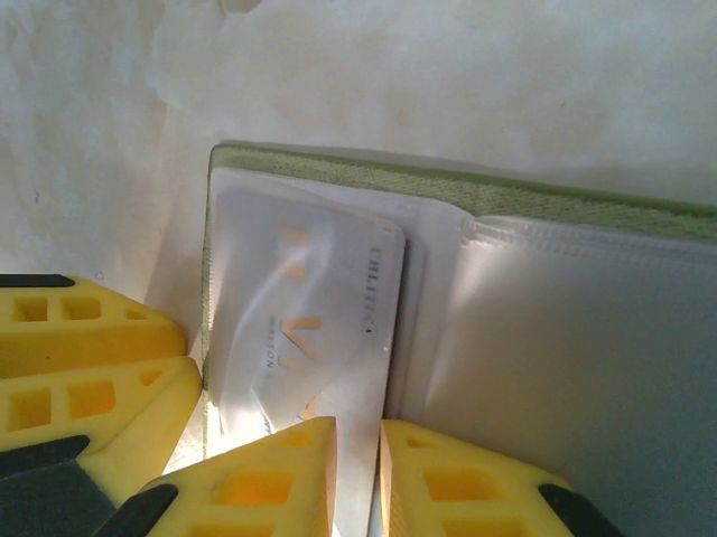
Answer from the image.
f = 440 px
is the point at (596, 47) closer than 0.13 m to the camera
Answer yes or no. Answer: yes
Compute the depth of the open card holder near (448, 185) in camera coordinates. Answer: approx. 0.080 m
Quick one: the point at (3, 282) or the point at (387, 276), which is farther out from the camera? Answer: the point at (3, 282)
Taking depth into account, what's the distance between the point at (142, 263) and the open card holder near (448, 185)? Answer: approx. 0.112 m
does the point at (36, 304) sit further than 0.08 m away from the lens
Answer yes or no. Answer: yes
Tell me how far into the scene the point at (142, 263) sits, measured from the camera. Answer: approx. 0.147 m
What depth would a depth sensor at the camera report for the point at (592, 414)? Answer: approx. 0.070 m
Kindly provide the distance between the point at (452, 96) and the point at (596, 47). Answer: approx. 0.023 m
